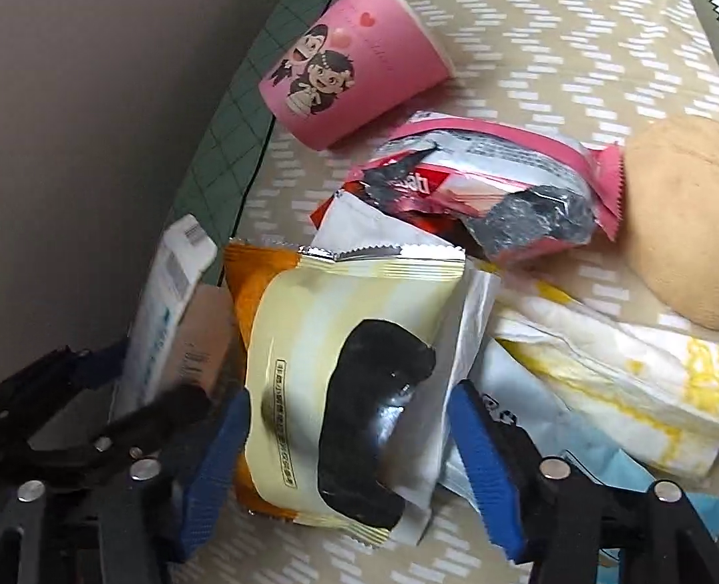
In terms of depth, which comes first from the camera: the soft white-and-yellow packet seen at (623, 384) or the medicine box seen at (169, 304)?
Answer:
soft white-and-yellow packet
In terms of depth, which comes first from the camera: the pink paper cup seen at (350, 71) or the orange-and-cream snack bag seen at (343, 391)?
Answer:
orange-and-cream snack bag
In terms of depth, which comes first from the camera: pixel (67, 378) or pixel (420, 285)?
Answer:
pixel (420, 285)
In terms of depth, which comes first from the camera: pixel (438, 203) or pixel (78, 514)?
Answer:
pixel (78, 514)
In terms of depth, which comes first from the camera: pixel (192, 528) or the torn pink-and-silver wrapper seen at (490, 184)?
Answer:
pixel (192, 528)
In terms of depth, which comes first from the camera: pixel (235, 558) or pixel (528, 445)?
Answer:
pixel (528, 445)
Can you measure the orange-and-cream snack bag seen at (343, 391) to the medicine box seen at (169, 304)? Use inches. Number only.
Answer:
3.4
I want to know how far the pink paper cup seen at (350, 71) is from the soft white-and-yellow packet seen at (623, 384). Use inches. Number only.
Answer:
6.8
